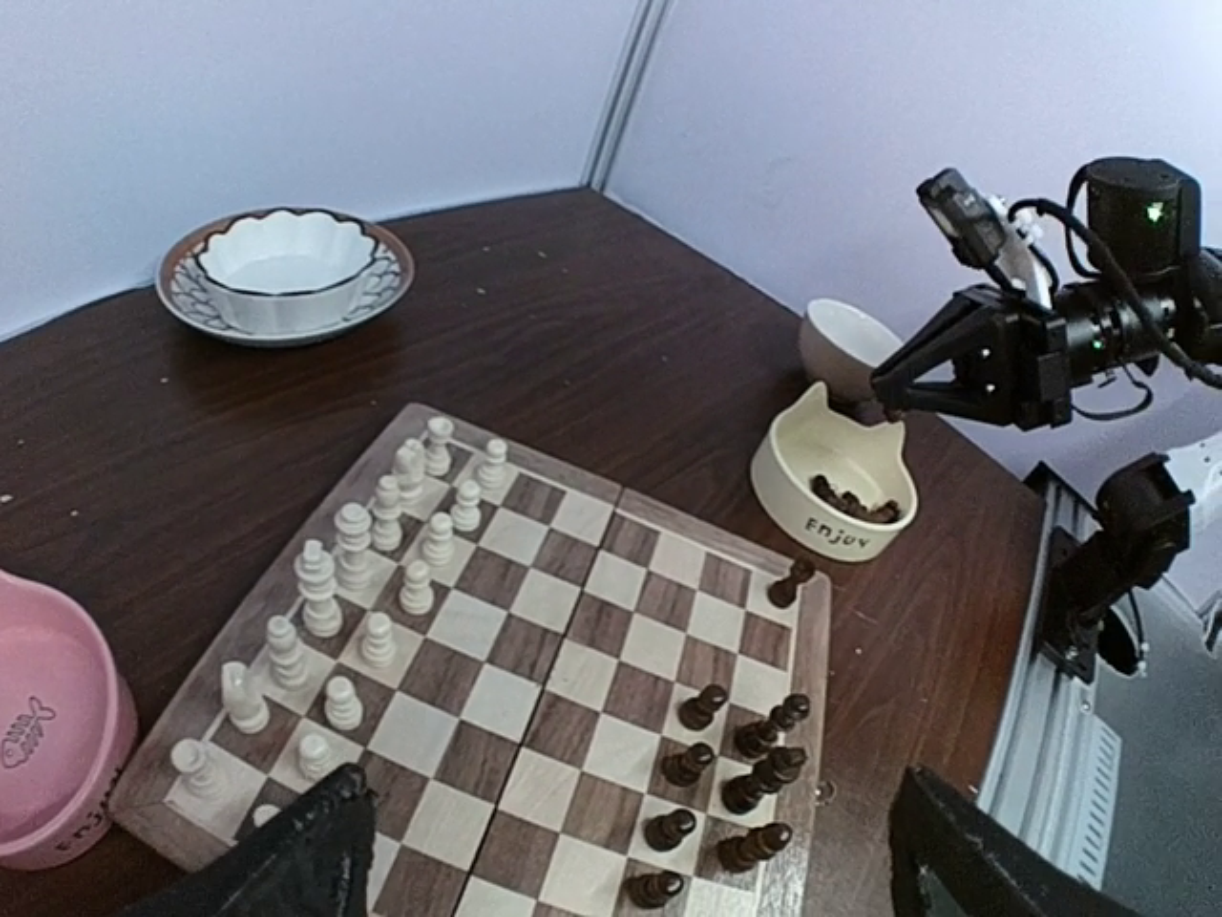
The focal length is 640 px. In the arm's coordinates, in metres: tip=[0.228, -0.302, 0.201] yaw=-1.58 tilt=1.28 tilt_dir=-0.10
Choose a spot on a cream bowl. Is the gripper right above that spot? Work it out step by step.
Cream bowl: at (821, 501)
Going straight down, the gripper lands: below the picture
Gap right in the picture ≈ 0.191 m
Gap up in the picture ≈ 0.292 m
Picture right, in the arm's axes = (cos(yaw), sin(yaw)) = (cos(-1.58), sin(-1.58)) = (-0.009, -1.000)
Picture up, in the arm's axes = (-sin(yaw), cos(yaw)) = (1.000, -0.009)
Move = gap right * picture right + gap up * picture up = 0.191 * (-0.009, -1.000) + 0.292 * (1.000, -0.009) = (0.290, -0.194) m
New position = tip + move = (0.228, -0.302) + (0.290, -0.194) = (0.518, -0.496) m
Length of the move = sqrt(0.290^2 + (-0.194)^2) = 0.349 m
Lined up (within 0.02 m)? 0.349 >= 0.02, so no
